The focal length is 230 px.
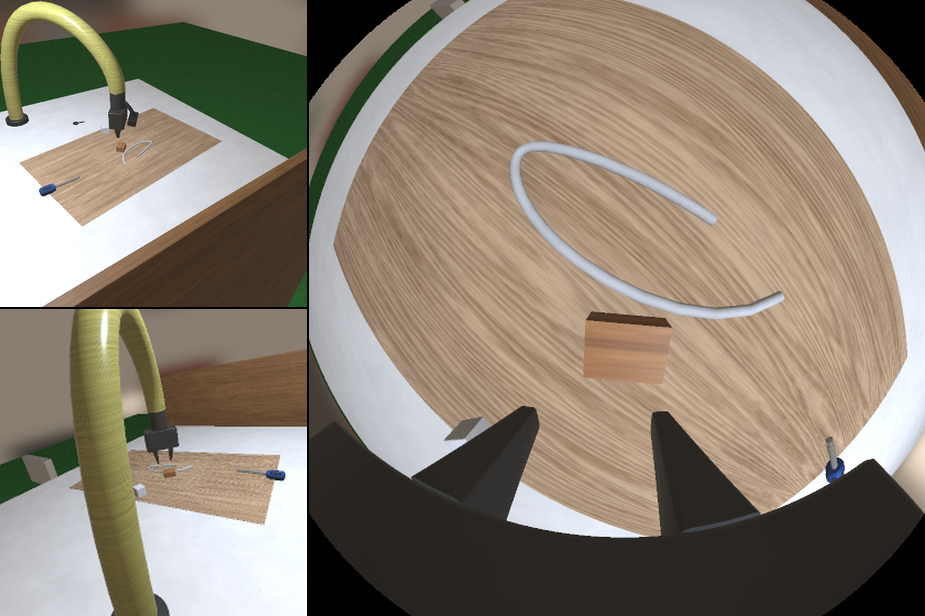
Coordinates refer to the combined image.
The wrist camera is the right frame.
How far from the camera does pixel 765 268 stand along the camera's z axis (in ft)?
0.37

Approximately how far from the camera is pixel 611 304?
0.398ft

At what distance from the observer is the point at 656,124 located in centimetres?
10.0

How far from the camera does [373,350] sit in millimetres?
141

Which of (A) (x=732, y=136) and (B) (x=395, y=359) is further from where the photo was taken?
(B) (x=395, y=359)

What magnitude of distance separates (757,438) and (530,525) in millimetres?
279

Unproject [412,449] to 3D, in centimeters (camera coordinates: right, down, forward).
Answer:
(-25.7, 17.8, 16.8)

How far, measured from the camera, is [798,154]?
0.10m

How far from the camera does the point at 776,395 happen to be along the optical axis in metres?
0.13

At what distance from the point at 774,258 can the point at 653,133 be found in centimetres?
10.0

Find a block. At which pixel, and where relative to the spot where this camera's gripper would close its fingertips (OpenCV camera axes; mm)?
(626, 347), offset (12, -19, 36)

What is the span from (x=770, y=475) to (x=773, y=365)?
5.49 inches

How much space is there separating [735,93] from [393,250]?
277 mm

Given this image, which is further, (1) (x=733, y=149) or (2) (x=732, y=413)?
(2) (x=732, y=413)

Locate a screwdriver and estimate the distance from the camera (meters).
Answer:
(832, 453), 0.126 meters

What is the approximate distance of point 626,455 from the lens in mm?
143

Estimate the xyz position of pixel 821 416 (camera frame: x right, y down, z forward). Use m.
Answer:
(0.186, 0.099, 0.134)

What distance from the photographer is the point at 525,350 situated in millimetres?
129
